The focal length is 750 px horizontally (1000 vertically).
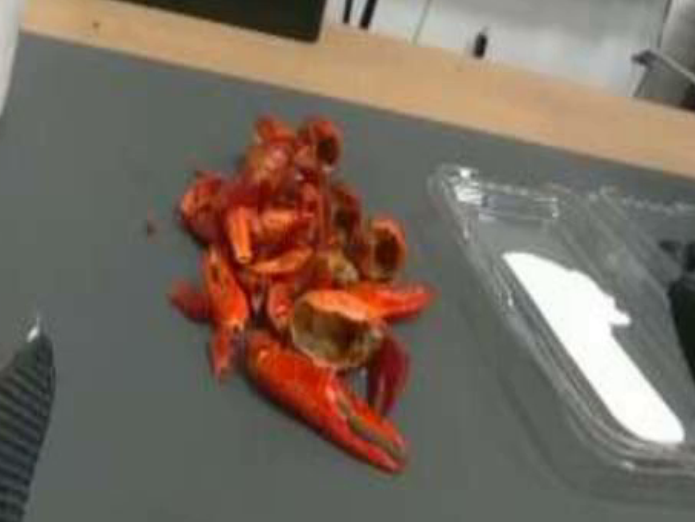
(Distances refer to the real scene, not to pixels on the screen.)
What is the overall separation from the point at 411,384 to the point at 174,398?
0.326ft

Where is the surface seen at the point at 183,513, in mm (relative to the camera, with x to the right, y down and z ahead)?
(-50, 58, 225)

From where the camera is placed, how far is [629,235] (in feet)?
1.56

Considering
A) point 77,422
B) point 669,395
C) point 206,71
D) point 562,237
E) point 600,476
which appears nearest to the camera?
point 77,422

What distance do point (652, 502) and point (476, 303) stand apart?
118mm

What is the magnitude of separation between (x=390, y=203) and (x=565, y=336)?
0.424 feet

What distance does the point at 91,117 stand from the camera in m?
0.43

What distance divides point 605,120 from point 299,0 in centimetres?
33.2

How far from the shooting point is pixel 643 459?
0.997 feet

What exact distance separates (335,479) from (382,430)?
0.081 feet

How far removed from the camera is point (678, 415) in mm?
341

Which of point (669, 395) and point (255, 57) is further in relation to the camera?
point (255, 57)

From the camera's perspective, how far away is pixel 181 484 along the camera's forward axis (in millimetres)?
234

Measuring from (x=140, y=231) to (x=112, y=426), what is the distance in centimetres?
11.7

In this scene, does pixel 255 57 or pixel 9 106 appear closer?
pixel 9 106

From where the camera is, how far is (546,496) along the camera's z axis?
27.8 cm

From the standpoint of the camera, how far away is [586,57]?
3294 millimetres

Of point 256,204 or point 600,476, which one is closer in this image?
point 600,476

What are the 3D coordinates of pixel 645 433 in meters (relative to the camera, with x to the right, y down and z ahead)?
(0.123, 0.054, 0.321)

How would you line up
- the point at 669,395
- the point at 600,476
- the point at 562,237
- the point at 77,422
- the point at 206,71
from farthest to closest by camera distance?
the point at 206,71
the point at 562,237
the point at 669,395
the point at 600,476
the point at 77,422

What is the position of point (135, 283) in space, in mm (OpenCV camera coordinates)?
(-90, 7, 312)

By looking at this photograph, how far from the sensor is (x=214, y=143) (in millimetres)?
453

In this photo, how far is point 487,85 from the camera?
2.564 feet
